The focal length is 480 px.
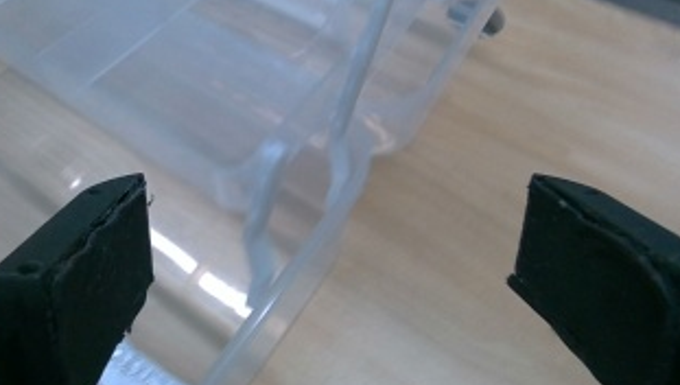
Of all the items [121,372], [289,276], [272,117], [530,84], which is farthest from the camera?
[530,84]

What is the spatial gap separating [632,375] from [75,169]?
1.096 ft

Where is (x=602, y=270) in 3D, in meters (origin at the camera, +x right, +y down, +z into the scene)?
(0.041, 0.012, 0.080)

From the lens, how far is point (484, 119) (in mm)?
360

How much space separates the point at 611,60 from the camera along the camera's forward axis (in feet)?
1.312

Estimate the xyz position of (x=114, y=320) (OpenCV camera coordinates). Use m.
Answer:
(-0.039, 0.022, 0.079)

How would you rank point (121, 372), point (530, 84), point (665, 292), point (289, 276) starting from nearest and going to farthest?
point (665, 292) → point (121, 372) → point (289, 276) → point (530, 84)

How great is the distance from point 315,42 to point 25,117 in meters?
0.236

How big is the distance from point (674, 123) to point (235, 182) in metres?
0.321

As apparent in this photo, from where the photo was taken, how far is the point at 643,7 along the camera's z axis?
54.68 inches

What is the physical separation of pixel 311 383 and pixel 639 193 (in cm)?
24.9

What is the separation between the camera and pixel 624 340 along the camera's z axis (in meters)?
0.077

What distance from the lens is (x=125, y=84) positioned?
1.177ft

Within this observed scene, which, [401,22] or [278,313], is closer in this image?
[278,313]

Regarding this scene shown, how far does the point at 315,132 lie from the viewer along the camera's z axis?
1.130ft

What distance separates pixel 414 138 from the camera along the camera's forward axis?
347 mm

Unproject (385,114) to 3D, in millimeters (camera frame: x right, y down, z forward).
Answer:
(33, -58, 356)

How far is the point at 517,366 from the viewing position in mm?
272

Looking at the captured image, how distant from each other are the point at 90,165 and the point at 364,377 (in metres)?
0.228

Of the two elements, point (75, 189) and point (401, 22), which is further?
point (401, 22)

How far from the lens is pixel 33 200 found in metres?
0.302

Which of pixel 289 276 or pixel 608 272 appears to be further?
pixel 289 276
